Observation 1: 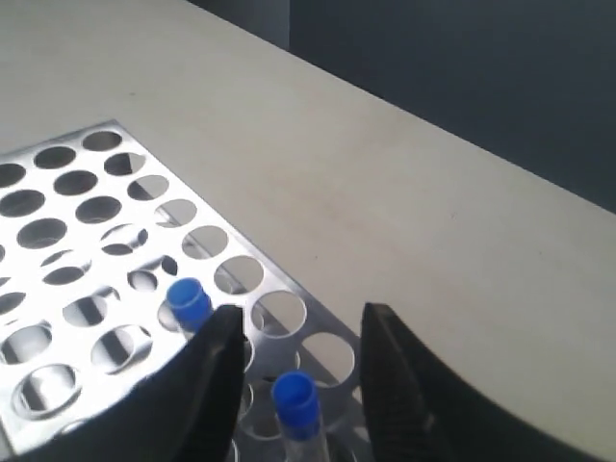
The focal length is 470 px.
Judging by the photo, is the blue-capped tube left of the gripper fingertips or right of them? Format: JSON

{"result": "left"}

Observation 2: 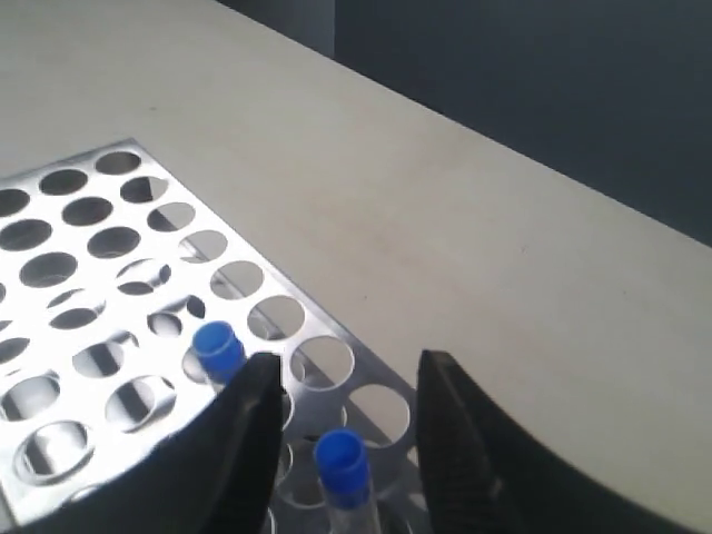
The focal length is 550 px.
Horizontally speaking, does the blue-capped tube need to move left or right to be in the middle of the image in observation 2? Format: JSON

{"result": "right"}

